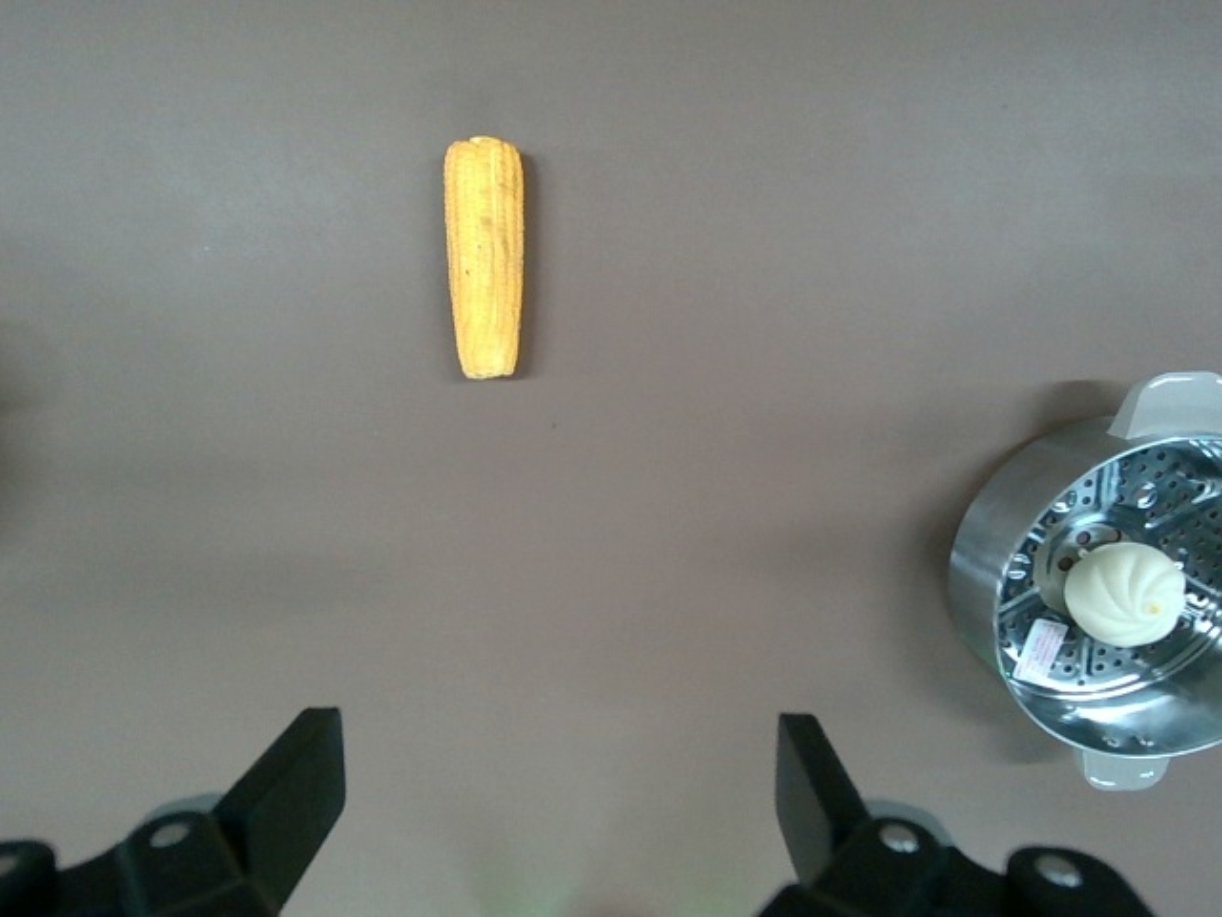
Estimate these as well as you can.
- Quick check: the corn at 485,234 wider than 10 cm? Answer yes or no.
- No
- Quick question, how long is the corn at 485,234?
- My estimate is 15 cm.
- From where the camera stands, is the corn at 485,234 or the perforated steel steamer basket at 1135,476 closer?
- the corn
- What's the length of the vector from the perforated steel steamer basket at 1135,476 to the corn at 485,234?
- Close to 51 cm.
